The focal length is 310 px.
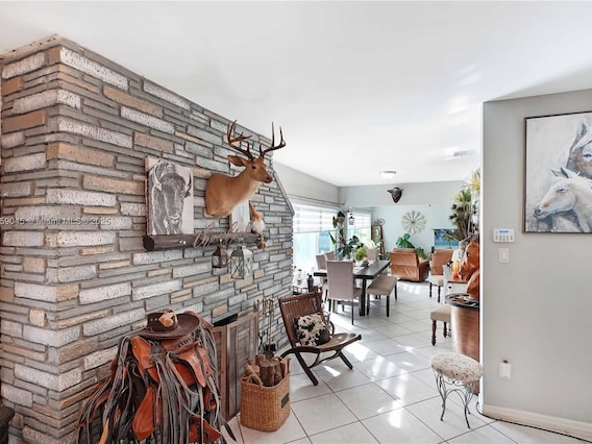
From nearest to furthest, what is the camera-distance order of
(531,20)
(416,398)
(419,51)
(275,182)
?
(531,20) → (419,51) → (416,398) → (275,182)

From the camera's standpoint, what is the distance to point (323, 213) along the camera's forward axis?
7184mm

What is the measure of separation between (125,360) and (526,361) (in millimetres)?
2666

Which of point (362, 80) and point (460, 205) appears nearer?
point (362, 80)

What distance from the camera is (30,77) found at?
1658mm

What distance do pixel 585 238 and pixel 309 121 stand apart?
90.2 inches

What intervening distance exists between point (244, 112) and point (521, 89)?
6.76 ft

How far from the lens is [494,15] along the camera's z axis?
1352mm

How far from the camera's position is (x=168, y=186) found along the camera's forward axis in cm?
211

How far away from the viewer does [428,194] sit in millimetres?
6934

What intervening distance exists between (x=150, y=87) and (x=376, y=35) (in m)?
1.43

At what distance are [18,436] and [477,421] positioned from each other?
114 inches

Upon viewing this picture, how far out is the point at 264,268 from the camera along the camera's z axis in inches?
130

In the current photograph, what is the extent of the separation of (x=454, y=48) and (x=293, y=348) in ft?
8.81

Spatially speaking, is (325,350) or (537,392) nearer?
(537,392)

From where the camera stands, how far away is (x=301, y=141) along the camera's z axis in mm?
3505

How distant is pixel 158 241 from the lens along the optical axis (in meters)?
1.96

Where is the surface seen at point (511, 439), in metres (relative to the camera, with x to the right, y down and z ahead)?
(1.48, 1.49, 2.08)

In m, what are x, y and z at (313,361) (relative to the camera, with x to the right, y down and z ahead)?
(0.19, 1.53, 3.45)

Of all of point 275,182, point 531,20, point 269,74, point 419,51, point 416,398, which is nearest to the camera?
point 531,20

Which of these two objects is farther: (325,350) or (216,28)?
(325,350)

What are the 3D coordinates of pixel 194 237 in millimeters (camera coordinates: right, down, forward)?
(-707, 106, 2226)

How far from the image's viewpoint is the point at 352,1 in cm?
130
